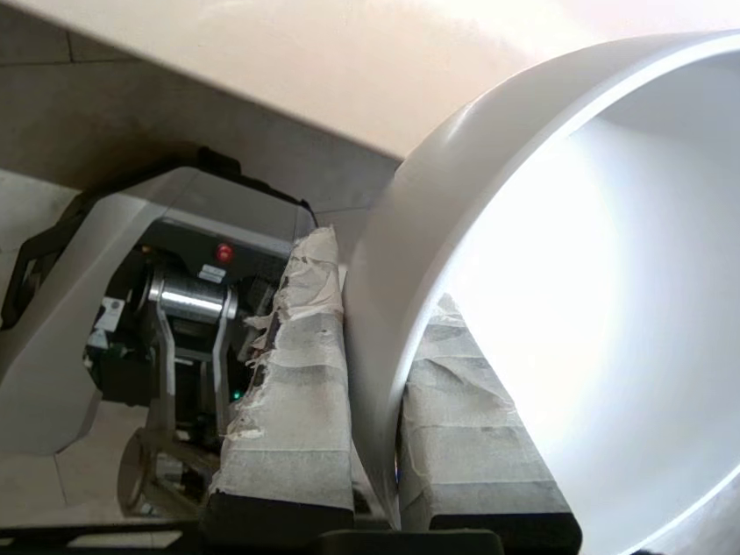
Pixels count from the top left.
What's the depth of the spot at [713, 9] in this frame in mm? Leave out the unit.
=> 277
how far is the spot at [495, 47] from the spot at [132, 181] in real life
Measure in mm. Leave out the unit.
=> 729
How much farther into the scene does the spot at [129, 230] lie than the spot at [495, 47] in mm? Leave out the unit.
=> 608
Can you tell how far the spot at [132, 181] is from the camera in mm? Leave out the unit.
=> 833
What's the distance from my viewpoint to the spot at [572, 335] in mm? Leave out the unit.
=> 161
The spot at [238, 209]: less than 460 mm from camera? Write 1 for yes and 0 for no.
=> 0
